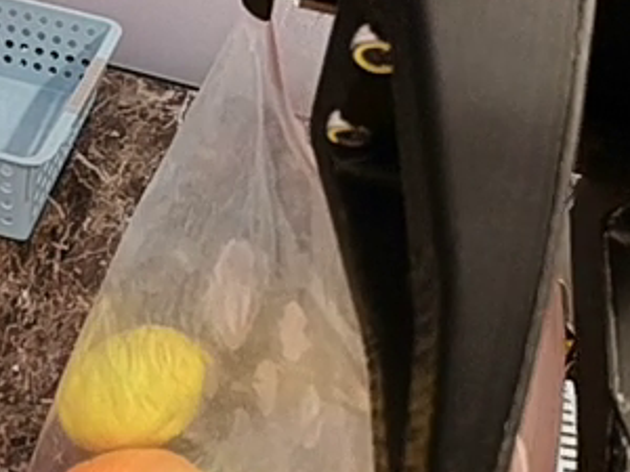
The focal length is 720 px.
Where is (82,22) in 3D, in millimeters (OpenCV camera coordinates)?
(-200, -183, 580)

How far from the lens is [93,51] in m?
0.597

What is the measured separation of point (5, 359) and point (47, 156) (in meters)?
0.132

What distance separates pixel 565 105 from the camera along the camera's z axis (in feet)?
0.199

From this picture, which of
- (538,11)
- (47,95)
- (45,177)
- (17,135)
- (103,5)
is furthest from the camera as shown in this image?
(103,5)

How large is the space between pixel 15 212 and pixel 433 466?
461 mm

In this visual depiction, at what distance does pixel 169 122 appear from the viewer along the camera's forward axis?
25.28 inches

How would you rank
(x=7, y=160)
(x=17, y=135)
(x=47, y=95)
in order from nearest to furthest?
(x=7, y=160) < (x=17, y=135) < (x=47, y=95)

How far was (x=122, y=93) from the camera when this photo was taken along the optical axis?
65.5 centimetres

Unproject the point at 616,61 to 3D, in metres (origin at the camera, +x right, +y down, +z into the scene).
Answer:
(0.039, -0.023, 0.086)

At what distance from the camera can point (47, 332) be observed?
17.55 inches

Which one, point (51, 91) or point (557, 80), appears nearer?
point (557, 80)

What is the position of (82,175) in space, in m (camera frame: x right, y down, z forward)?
(-0.187, -0.049, 0.560)

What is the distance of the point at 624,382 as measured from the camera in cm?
8.5

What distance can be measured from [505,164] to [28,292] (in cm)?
45.7

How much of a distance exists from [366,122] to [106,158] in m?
0.523

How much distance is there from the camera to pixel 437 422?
63mm

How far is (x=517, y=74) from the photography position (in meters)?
0.061

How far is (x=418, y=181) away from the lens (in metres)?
0.064

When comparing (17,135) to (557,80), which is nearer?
(557,80)

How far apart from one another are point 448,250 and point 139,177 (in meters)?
0.542

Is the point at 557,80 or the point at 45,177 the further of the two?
the point at 45,177
